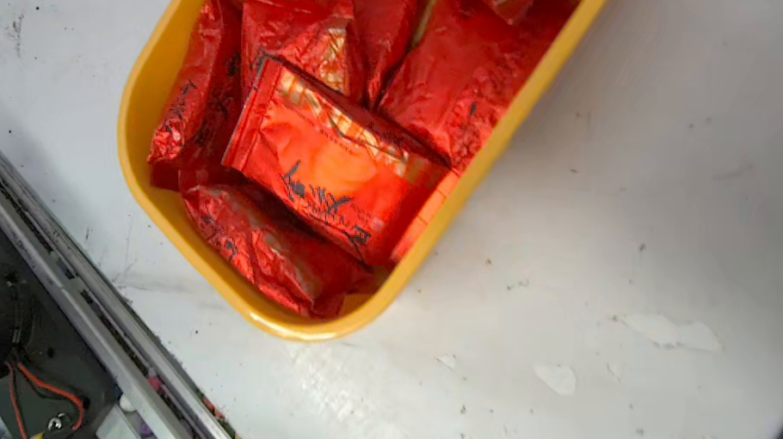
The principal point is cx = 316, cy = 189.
1. quick one: x, y, z of the creased red sachet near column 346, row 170 from the camera in centimeters? axes x right, y up, z backward.
1.4, 0.3, -25.7
